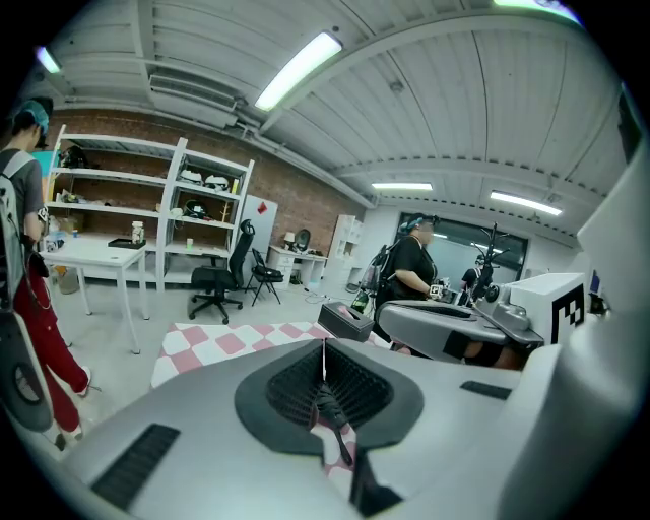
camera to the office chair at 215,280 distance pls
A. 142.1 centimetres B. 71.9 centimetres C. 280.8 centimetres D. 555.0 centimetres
A
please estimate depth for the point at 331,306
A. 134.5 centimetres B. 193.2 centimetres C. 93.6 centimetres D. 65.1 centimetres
D
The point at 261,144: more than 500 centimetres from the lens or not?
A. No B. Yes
A
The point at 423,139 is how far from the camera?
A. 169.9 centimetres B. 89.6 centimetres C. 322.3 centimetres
A
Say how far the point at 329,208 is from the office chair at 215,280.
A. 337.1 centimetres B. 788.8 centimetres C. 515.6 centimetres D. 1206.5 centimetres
A
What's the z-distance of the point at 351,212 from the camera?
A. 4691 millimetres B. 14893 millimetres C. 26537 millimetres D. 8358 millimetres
A
